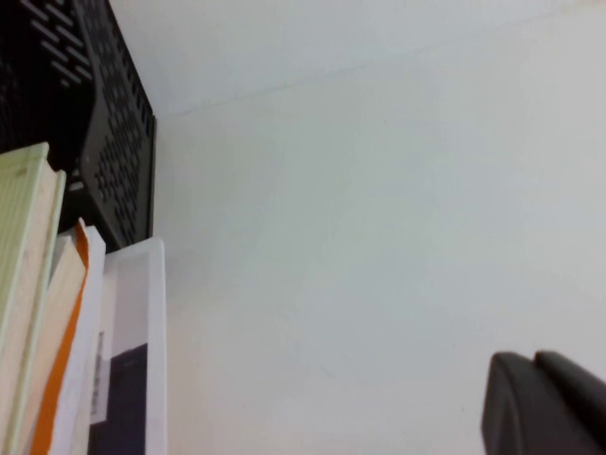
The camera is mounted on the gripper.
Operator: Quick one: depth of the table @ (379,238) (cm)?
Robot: 37.9 centimeters
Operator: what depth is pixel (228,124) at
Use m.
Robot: 0.535 meters
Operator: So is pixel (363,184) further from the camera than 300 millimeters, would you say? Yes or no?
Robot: yes
